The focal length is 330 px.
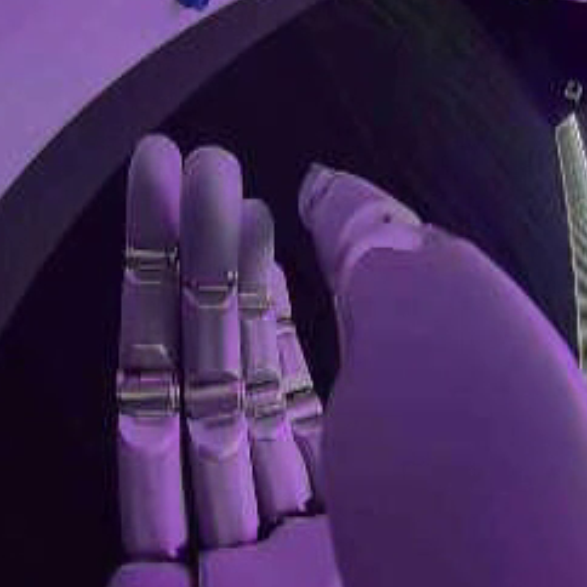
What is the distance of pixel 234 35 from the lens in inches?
14.33

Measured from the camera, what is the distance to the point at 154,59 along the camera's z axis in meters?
0.252

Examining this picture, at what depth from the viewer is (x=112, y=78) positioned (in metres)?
0.210

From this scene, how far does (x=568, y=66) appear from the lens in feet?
6.287

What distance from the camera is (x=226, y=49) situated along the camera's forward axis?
0.371 metres
